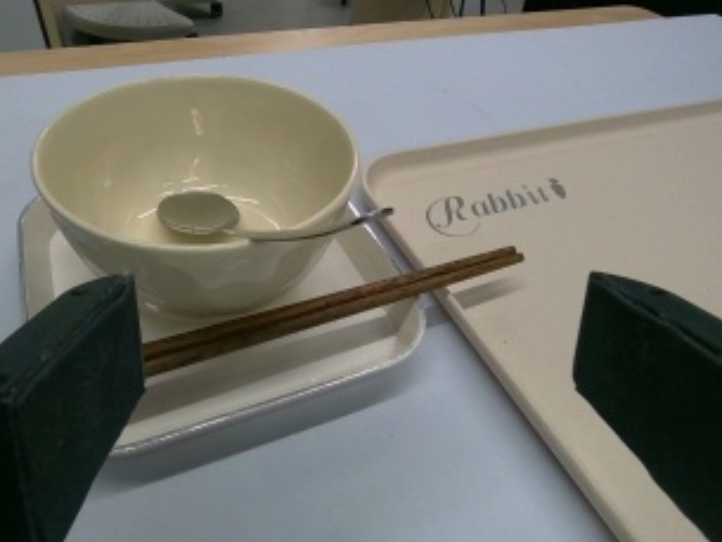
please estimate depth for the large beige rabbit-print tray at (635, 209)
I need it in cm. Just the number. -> 32.2
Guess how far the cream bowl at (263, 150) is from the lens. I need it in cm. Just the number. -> 24.2
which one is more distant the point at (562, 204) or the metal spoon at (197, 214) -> point at (562, 204)
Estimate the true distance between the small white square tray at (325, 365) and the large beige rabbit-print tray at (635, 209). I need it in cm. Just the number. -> 22.3
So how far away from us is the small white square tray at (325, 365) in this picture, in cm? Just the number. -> 20.7
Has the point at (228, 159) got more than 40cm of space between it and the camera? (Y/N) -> N.
